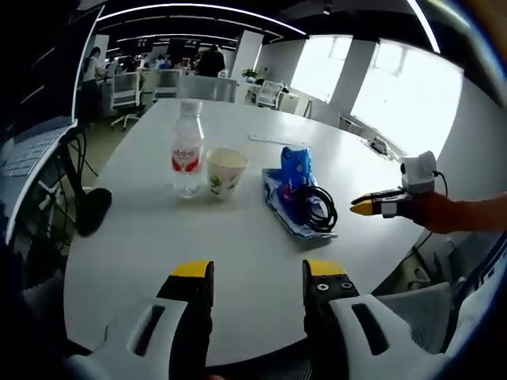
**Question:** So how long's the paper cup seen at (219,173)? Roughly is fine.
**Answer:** Maybe 0.09 metres.

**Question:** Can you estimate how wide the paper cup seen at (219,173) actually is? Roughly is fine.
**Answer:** I'd say 0.06 metres.

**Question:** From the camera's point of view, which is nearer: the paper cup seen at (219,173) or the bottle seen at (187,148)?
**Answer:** It's the bottle.

